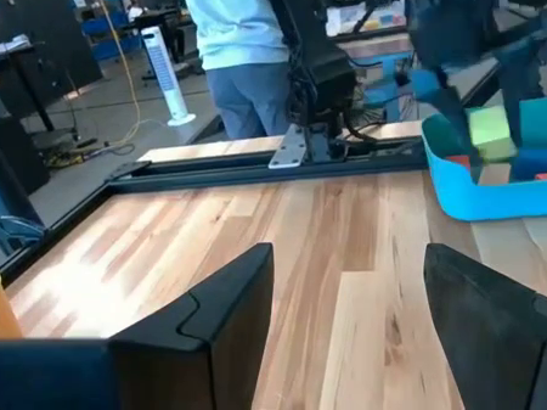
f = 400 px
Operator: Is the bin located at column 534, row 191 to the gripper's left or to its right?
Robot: Right.
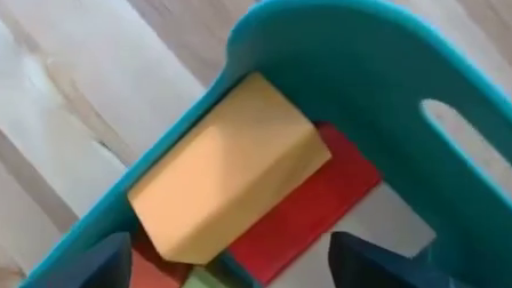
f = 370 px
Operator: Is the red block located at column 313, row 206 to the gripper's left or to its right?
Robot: Right.
